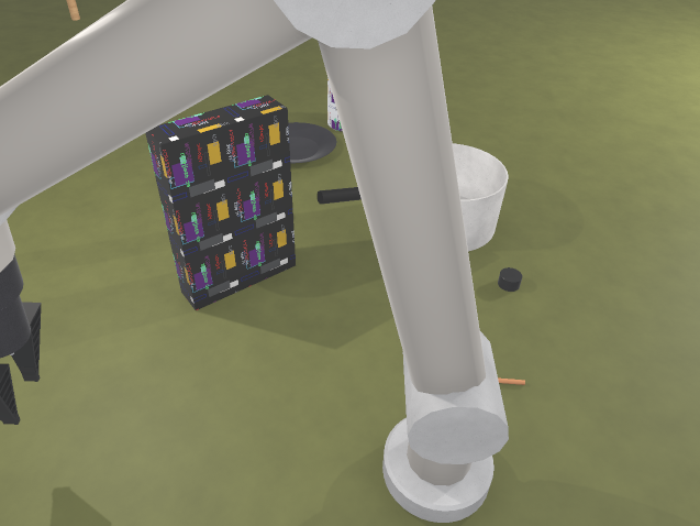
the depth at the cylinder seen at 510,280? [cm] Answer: 95.1 centimeters
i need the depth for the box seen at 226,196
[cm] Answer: 83.1 centimeters
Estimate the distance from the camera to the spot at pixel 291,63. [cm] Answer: 171.3 centimeters
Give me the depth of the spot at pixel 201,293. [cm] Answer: 90.2 centimeters
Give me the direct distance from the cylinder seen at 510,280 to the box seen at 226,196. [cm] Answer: 47.5 centimeters
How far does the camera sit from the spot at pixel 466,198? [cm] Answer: 116.7 centimeters
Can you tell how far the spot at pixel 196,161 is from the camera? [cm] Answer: 76.8 centimeters
